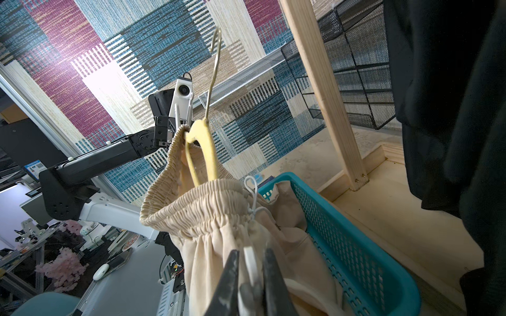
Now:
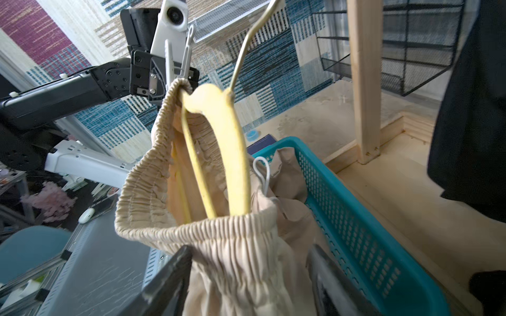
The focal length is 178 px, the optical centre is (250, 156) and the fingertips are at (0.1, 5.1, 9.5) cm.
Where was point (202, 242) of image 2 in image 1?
[191, 203]
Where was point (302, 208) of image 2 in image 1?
[300, 233]
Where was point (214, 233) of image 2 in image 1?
[197, 194]
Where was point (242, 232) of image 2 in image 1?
[212, 188]
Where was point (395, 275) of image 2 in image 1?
[380, 276]
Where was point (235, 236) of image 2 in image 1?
[209, 192]
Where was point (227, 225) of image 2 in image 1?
[204, 187]
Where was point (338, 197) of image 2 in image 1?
[327, 216]
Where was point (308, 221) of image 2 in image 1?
[305, 243]
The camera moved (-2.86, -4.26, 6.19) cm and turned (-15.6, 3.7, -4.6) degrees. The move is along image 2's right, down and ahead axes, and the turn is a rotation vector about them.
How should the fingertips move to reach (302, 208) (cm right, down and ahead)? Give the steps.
Match in image 1: (300, 233)
Lens distortion: small, but non-square pixels can throw off triangulation
Depth ≈ 33.6 cm
Right of the camera ≈ 9.9 cm
Down from the camera ≈ 9.2 cm
Offset = (right, down, depth) − fingertips = (9.9, 9.2, 33.6) − (0.1, 5.1, 9.5) = (9.8, 4.1, 24.1) cm
Between the fingers? no
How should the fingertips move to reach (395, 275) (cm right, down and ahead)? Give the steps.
Match in image 1: (380, 276)
Lens distortion: small
Corrected for the turn = (380, 276) rotated by (15.6, -3.7, 4.6) degrees = (342, 220)
Disparity in y = 220 − 275 = -55 px
Pixels from centre = 220 − 156 = 64 px
Depth = (focal length × move down − pixels from centre × move ahead) / disparity = (178 × (-4.26) − 64 × 6.19) / (-55) = (-758.28 − 396.16) / (-55) = -1154.44 / (-55) = 21.0 cm
Right of the camera ≈ 17.2 cm
Down from the camera ≈ 13.2 cm
Offset = (right, down, depth) − fingertips = (17.2, 13.2, 21.0) − (0.1, 5.1, 9.5) = (17.1, 8.1, 11.5) cm
Between the fingers? no
